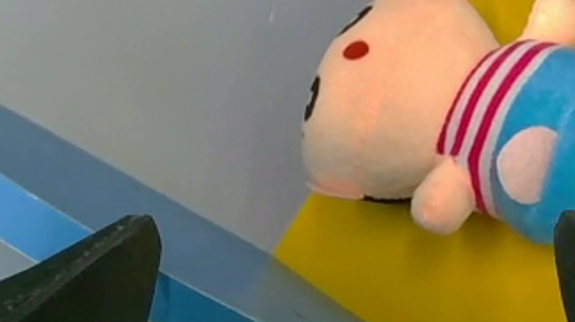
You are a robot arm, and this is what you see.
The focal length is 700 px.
Left or right: which direction should I push the toy to widen its gap from the photo's centre line?
right
For the quickest grab of the toy, should the gripper parked at the right or left edge of the picture be used?
right
